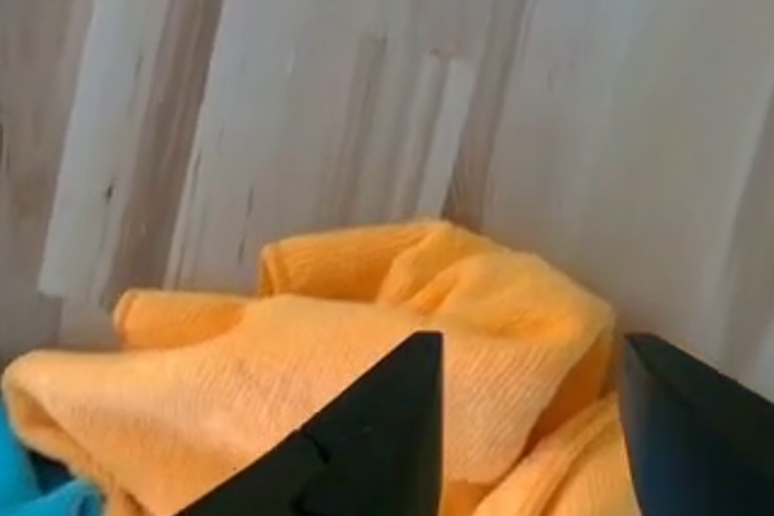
With depth held fixed, what translation aligns the gripper with the yellow towel seen at 160,413? Tell me briefly. Answer: Approximately 4.1 inches to the left and 2.9 inches down.
how far in front of the tool tip is the yellow towel seen at 160,413, along the approach
Tell me briefly. Answer: Roughly 4.0 inches.
